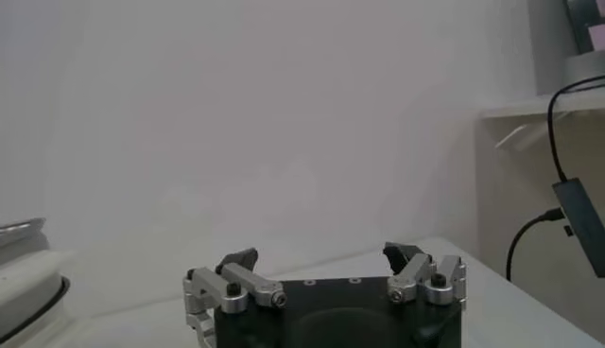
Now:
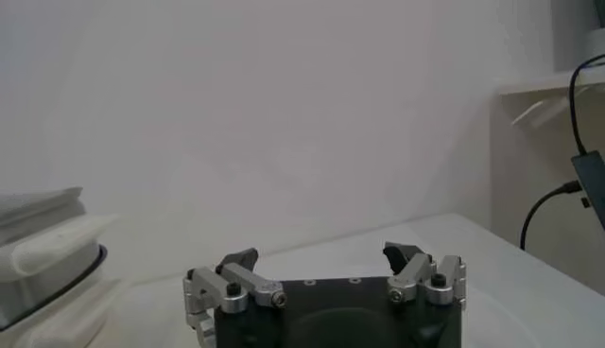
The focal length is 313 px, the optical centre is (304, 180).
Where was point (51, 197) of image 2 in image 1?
[6, 231]
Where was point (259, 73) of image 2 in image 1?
[241, 97]
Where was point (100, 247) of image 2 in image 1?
[63, 279]
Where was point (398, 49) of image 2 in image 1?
[380, 74]
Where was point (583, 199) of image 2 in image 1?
[566, 227]
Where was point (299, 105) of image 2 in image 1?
[281, 129]
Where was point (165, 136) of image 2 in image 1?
[145, 160]
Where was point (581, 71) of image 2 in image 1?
[560, 96]
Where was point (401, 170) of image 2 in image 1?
[385, 194]
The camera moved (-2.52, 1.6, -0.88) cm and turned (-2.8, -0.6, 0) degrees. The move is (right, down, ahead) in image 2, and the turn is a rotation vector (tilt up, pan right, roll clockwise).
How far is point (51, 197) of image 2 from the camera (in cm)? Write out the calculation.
Match in image 1: (6, 231)
Lens distortion: small
Without the rotation = (6, 231) rotated by (2.8, 0.6, 0) degrees = (14, 215)
Parallax in x = 14 - 51 = -37 px
Pixels from centre = 14 - 304 = -290 px
Depth = (focal length * move right - pixels from centre * move ahead) / parallax = (313 * (-2.52) - (-290) * (-0.88)) / (-37) = (-788.76 - 255.2) / (-37) = -1043.96 / (-37) = 28.2 cm
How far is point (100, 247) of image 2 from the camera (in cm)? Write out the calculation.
Match in image 1: (63, 279)
Lens distortion: small
Without the rotation = (63, 279) rotated by (2.8, 0.6, 0) degrees = (71, 262)
Parallax in x = 71 - 100 = -29 px
Pixels from centre = 71 - 304 = -233 px
Depth = (focal length * move right - pixels from centre * move ahead) / parallax = (313 * (-2.52) - (-233) * (-0.88)) / (-29) = (-788.76 - 205.04) / (-29) = -993.8 / (-29) = 34.3 cm
